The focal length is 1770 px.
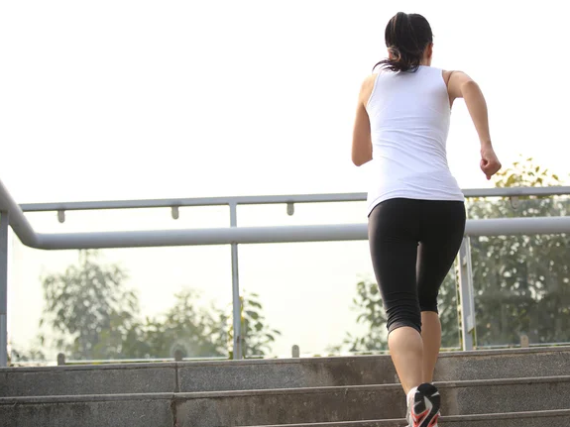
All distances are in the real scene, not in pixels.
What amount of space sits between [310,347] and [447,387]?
388 centimetres

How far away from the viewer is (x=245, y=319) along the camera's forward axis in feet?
40.1

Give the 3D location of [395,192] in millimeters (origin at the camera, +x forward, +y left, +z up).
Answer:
(6531, -406, 77)

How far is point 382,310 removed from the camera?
12.4m

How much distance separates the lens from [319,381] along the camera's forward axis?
30.3ft

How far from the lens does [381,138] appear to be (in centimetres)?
689

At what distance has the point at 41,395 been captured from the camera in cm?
892

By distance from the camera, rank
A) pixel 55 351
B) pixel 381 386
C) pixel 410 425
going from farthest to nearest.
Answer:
1. pixel 55 351
2. pixel 381 386
3. pixel 410 425

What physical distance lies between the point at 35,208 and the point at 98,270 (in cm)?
89

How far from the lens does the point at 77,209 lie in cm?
1308

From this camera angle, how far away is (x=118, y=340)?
12.3 meters

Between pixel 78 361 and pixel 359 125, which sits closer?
pixel 359 125

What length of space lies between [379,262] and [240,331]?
5620 mm

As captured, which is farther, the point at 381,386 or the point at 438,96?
the point at 381,386

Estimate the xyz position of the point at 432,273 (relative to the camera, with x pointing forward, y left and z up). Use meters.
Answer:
(6.88, -0.57, -0.24)

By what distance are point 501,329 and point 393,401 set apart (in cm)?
440

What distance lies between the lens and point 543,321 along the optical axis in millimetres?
12769

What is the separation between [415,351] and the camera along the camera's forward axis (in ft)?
20.6

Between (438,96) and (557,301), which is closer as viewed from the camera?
(438,96)

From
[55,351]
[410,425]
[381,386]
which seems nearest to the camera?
[410,425]

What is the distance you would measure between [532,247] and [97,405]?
5.71 m

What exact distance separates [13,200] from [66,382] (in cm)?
173

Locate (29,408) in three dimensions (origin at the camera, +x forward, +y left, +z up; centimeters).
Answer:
(795, 115, -88)
